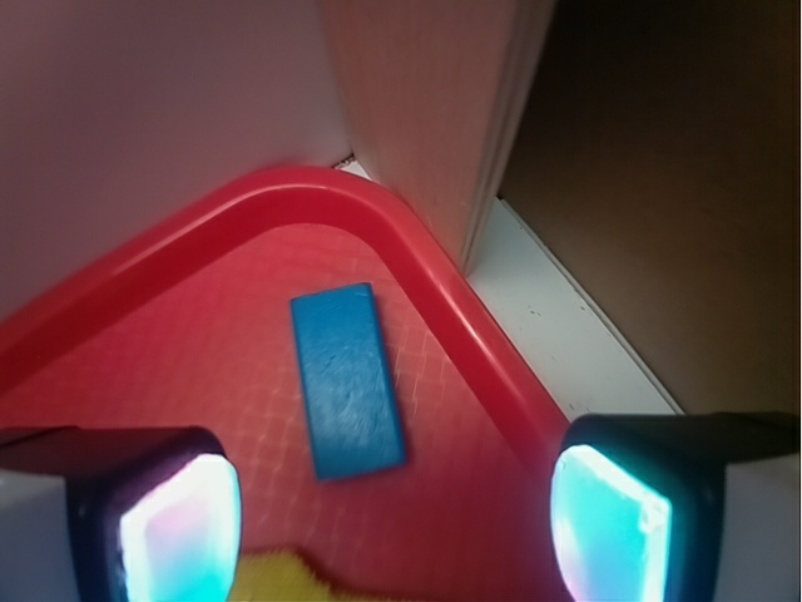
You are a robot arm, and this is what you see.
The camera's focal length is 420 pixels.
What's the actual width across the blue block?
29 mm

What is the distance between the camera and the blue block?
139 mm

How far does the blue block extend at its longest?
63 mm

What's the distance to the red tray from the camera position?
163 mm

